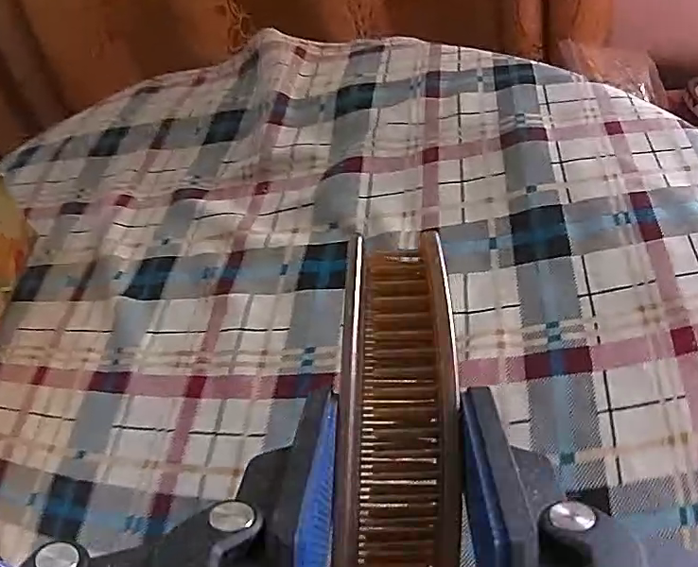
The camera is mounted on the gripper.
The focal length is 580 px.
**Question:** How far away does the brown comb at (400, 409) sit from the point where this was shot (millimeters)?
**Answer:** 117 millimetres

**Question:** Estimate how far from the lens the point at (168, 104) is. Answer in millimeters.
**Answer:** 343 millimetres

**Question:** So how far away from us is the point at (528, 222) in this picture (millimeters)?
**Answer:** 207 millimetres

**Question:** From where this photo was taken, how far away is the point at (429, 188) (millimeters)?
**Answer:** 235 millimetres

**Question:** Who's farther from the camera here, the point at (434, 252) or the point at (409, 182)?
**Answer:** the point at (409, 182)

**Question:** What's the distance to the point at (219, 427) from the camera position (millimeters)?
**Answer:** 188 millimetres

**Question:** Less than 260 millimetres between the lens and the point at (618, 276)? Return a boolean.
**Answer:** true

